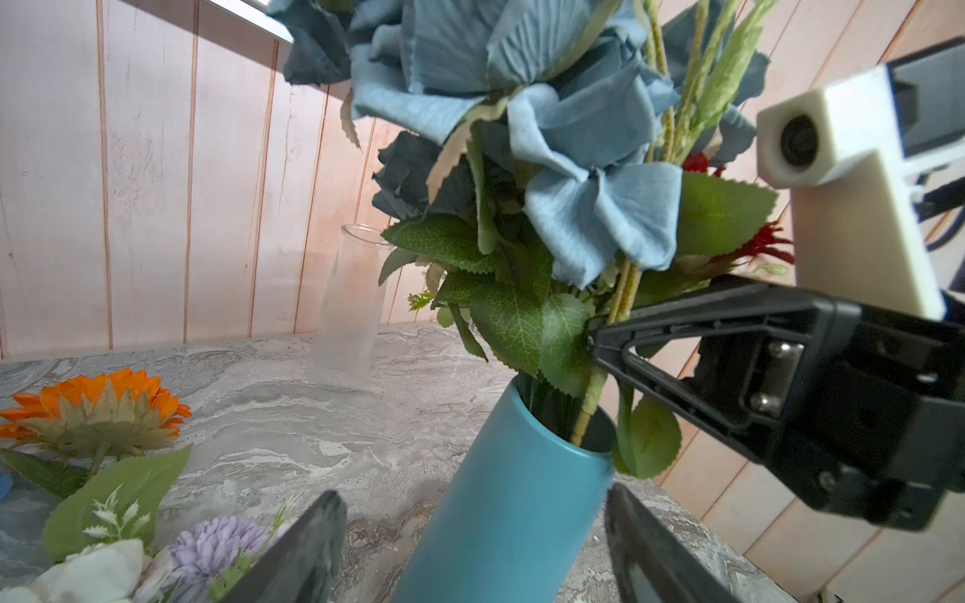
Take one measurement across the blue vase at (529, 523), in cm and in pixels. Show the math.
True span ≈ 7.8 cm
Edges: (452, 482), (579, 550)
Apparent span = sqrt((579 - 452)^2 + (550 - 482)^2) = 144 px
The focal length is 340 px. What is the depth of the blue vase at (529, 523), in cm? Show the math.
Depth = focal length * true span / apparent span = 340 * 7.8 / 144 = 18.4 cm
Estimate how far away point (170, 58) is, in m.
0.349
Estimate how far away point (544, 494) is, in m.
0.172
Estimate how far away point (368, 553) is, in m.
0.301
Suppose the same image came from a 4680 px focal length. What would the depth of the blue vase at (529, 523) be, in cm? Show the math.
Depth = focal length * true span / apparent span = 4680 * 7.8 / 144 = 253.5 cm
